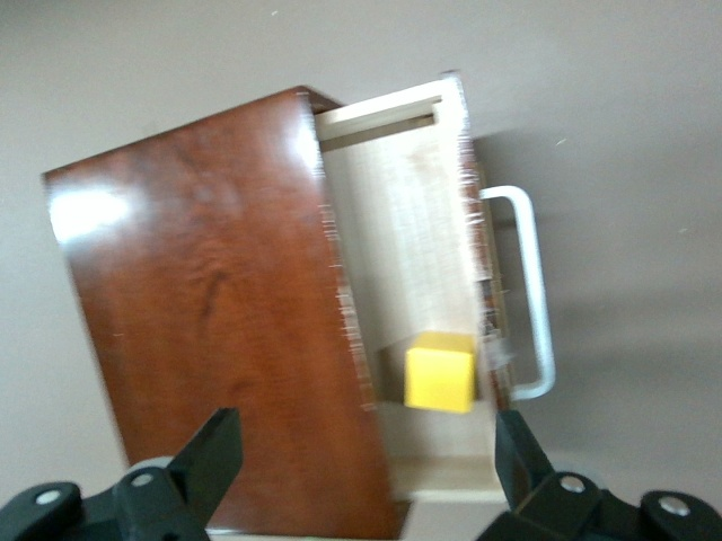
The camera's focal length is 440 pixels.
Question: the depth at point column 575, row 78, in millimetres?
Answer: Approximately 420 millimetres

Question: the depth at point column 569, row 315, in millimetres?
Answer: Approximately 462 millimetres

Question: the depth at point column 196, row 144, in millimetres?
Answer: Approximately 326 millimetres

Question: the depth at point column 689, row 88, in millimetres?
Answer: Approximately 394 millimetres

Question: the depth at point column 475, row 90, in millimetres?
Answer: Approximately 450 millimetres

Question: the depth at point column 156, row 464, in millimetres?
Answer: Approximately 119 millimetres

